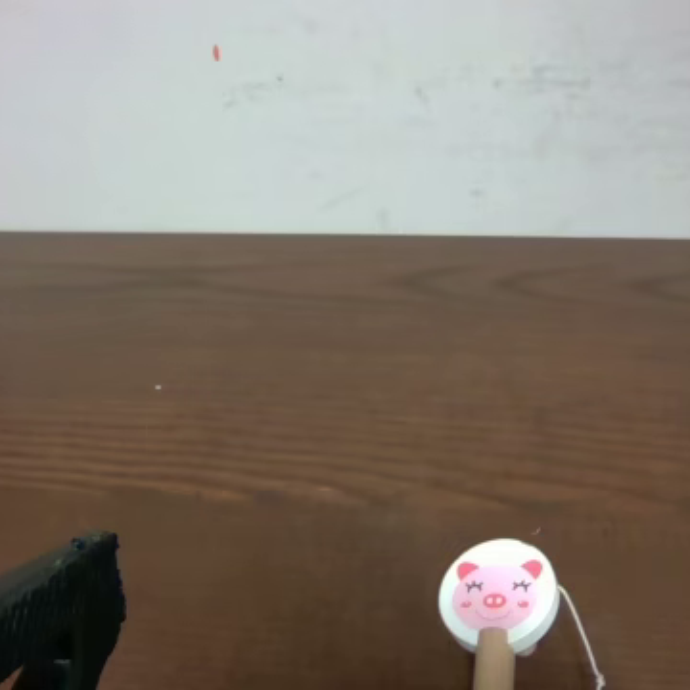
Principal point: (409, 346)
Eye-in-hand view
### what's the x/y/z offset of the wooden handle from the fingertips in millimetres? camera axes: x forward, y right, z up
(136, 31, -80)

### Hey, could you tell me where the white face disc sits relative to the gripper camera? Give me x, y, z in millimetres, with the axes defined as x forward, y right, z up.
(256, 35, -98)

